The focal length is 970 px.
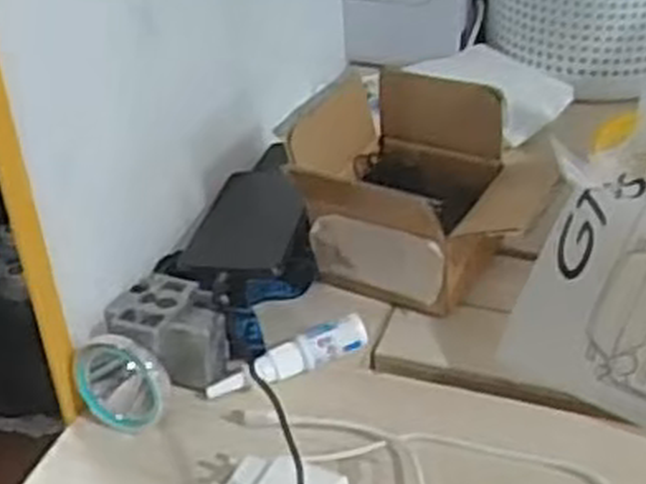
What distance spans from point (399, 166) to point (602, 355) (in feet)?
0.771

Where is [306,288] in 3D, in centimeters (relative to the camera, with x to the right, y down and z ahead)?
(-1.1, 3.2, 66.8)

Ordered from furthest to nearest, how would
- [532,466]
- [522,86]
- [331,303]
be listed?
[522,86], [331,303], [532,466]

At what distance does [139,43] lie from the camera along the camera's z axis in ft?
1.977

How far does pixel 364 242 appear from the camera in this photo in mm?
639

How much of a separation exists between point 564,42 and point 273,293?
0.375 m

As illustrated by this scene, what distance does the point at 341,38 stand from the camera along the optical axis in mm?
941

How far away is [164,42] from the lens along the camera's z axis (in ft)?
2.039

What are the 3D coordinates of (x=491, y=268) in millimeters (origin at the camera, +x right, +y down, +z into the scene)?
(119, 19, 681)

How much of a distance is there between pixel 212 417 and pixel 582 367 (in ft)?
0.721

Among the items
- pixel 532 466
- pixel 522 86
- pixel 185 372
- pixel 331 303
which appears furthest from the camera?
pixel 522 86

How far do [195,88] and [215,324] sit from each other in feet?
0.577

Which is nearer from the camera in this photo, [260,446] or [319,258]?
[260,446]

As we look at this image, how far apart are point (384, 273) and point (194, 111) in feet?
0.571

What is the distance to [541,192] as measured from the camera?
606 mm

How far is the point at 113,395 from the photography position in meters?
0.561

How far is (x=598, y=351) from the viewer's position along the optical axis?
0.555m

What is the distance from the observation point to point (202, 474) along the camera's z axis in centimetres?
53.5

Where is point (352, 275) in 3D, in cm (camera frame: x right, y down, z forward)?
(2.1, 2.3, 65.9)

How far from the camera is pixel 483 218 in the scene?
1.995 ft

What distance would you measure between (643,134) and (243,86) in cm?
30.1

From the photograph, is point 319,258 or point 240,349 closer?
point 240,349

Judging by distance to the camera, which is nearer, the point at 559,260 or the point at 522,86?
the point at 559,260
